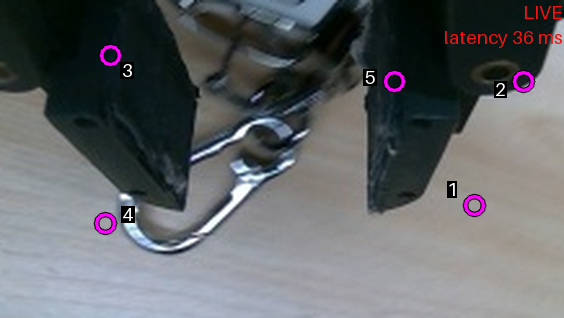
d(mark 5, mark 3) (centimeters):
3.8
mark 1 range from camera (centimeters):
14.1
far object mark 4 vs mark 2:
mark 4
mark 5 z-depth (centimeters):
7.5
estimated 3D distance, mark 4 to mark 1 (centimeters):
9.3
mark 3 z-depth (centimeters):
7.7
